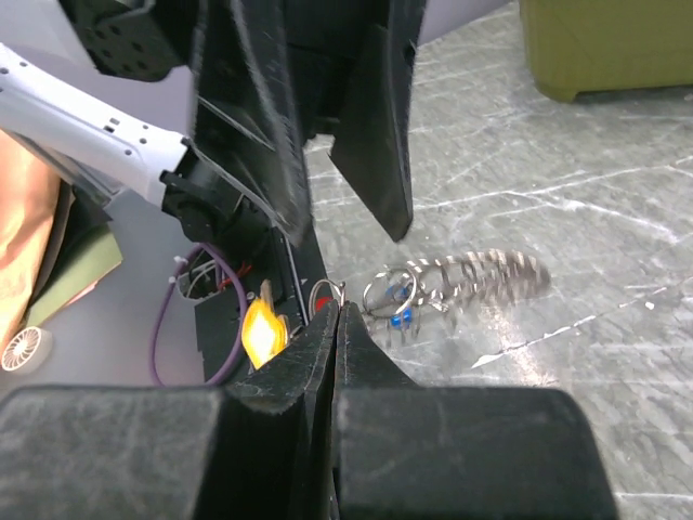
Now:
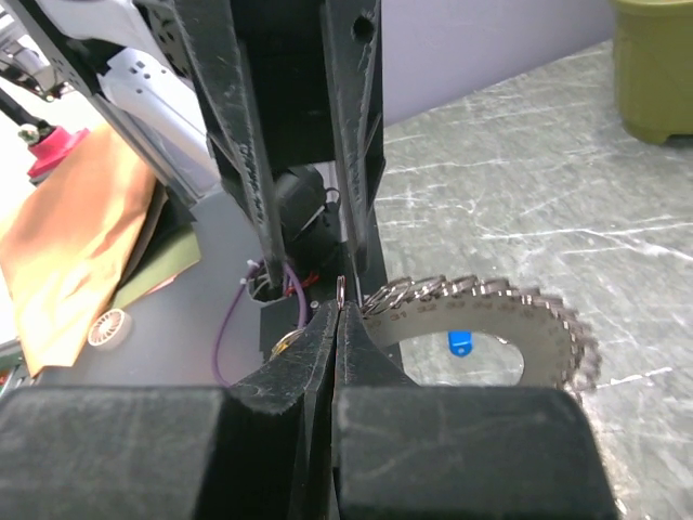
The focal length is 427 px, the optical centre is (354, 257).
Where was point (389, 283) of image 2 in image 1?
[326, 265]
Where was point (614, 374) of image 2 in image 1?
[546, 328]
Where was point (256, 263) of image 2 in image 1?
[184, 259]
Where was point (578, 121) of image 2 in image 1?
[494, 84]
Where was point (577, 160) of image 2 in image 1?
[496, 123]
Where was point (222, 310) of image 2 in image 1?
[153, 313]
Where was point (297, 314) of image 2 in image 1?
[236, 308]
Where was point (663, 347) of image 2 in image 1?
[586, 297]
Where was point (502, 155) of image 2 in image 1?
[425, 123]
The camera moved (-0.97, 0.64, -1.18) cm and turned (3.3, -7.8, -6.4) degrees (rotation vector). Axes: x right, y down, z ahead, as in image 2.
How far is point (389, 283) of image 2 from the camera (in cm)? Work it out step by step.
Same point in image 1: (326, 265)
Lens distortion: small
Corrected for the turn = (326, 265) rotated by (-3.3, 7.8, 6.4) degrees = (382, 290)
Shift in x = 382 - 389 = -7 px, too small to triangulate
Estimated depth: about 50.3 cm
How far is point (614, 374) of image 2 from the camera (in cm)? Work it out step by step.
Same point in image 1: (546, 328)
Lens distortion: small
Corrected for the turn = (546, 328) rotated by (-3.3, 7.8, 6.4) degrees = (612, 386)
Shift in y = 386 - 374 = 12 px
Pixels from centre = 386 - 257 = 129 px
Depth = (focal length * move down - pixels from centre * move ahead) / shift = (427 * 0.64 - 129 * (-1.18)) / 12 = (273.28 - (-152.22)) / 12 = 425.5 / 12 = 35.5 cm
